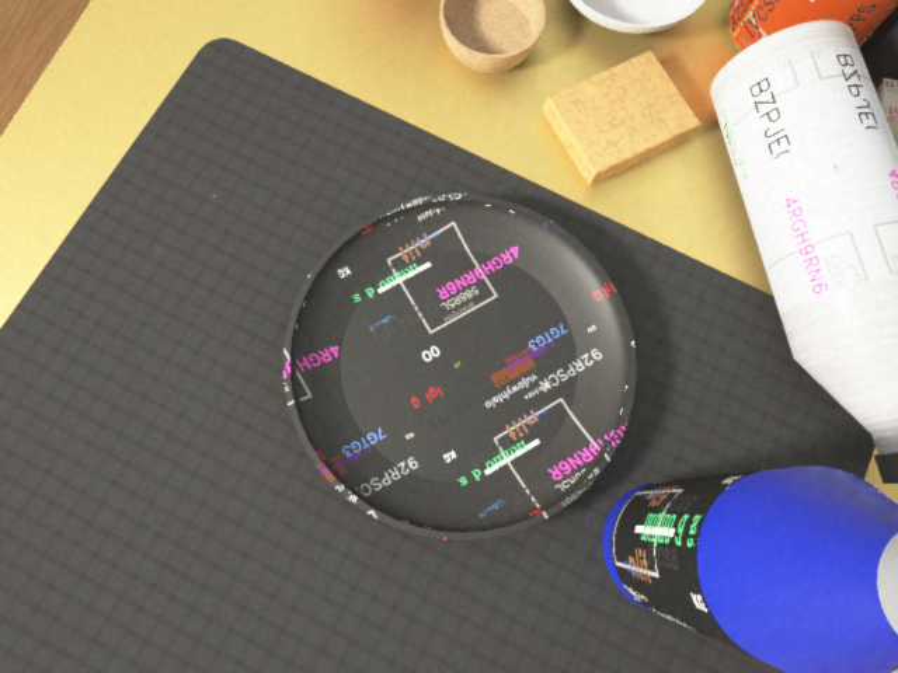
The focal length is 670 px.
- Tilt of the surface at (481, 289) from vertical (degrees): 90
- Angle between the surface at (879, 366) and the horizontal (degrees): 47
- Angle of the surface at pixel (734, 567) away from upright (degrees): 25
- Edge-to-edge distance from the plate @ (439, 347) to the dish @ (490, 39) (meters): 0.081
